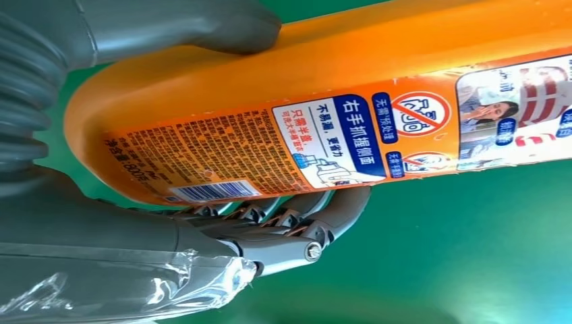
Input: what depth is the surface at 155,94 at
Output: 114 mm
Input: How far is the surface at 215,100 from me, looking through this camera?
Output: 111 mm
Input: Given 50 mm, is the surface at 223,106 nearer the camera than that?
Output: No
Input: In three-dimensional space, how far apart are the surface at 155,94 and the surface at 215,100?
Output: 24 mm
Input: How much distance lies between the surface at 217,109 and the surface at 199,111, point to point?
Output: 7 mm
